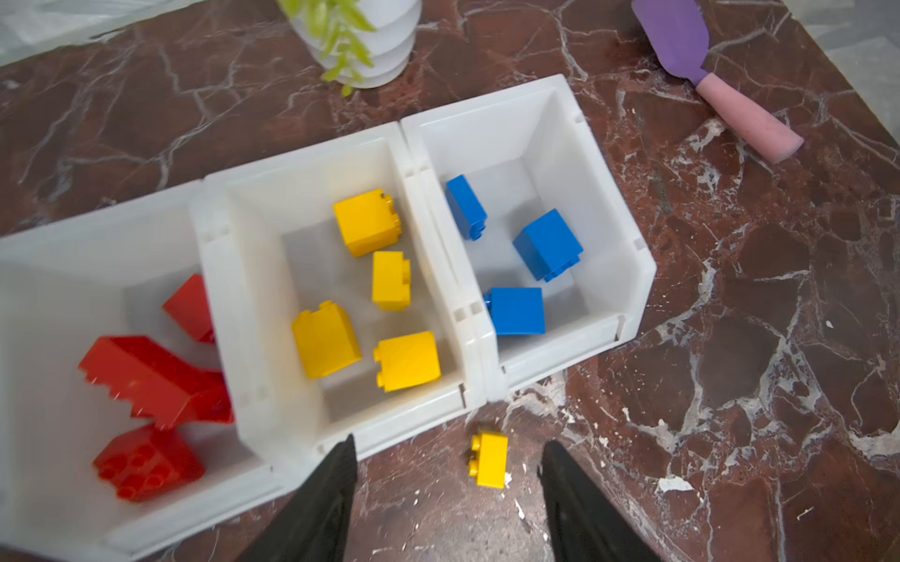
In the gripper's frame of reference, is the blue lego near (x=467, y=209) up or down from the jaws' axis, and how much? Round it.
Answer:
The gripper should go 2 centimeters up.
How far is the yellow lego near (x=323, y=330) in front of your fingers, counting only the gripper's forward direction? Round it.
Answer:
12 centimeters along the approach axis.
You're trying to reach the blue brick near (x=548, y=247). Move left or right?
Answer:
That's right.
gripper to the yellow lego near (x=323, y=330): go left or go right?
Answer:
Going by the photo, left.
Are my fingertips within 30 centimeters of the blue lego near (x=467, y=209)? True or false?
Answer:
true
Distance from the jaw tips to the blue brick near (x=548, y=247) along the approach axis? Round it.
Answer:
16 centimeters.
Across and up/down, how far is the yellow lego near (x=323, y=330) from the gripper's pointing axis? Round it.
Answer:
You'd move 8 centimeters left and 4 centimeters down.
